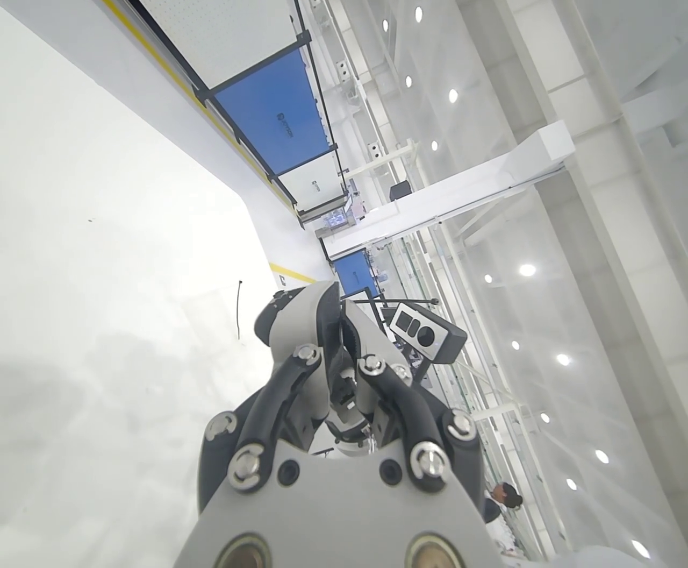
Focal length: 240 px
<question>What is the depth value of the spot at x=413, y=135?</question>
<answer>I'd estimate 411.3 cm.</answer>
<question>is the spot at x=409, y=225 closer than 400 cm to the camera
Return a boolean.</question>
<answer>True</answer>
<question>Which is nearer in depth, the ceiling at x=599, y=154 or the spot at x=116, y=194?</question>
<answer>The spot at x=116, y=194 is in front.</answer>
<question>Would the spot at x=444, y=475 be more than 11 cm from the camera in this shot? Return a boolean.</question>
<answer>False</answer>
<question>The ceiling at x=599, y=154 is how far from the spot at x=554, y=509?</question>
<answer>Around 519.7 cm, point to point.</answer>
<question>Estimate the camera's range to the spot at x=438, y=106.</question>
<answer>The depth is 360.9 cm.</answer>
